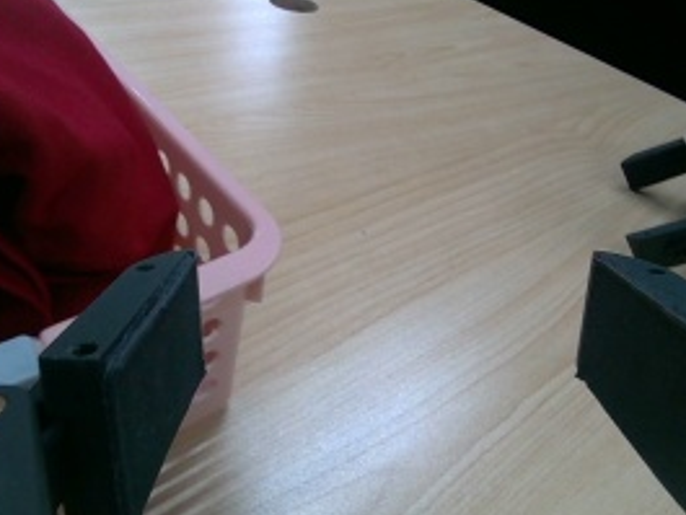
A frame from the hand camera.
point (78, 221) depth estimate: 153mm
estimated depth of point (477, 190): 349mm
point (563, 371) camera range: 246mm
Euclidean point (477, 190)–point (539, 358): 132mm
